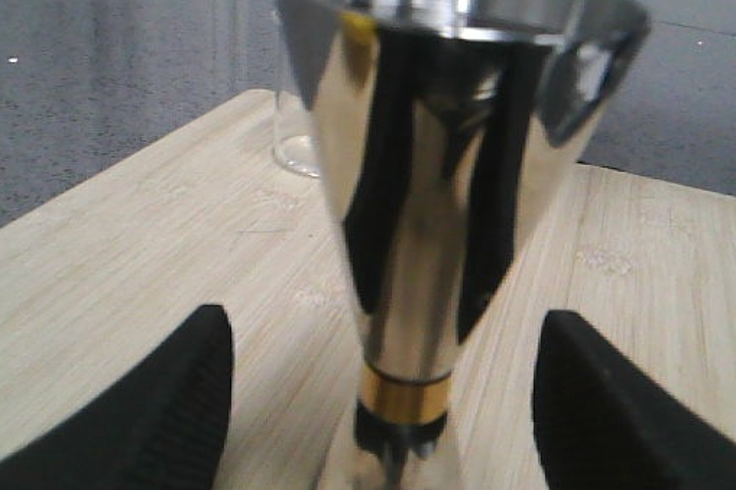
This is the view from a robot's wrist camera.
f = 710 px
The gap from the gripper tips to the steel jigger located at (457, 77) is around 6.2 cm.
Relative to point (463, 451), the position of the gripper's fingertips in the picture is higher.
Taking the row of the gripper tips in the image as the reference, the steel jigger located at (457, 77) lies above it.
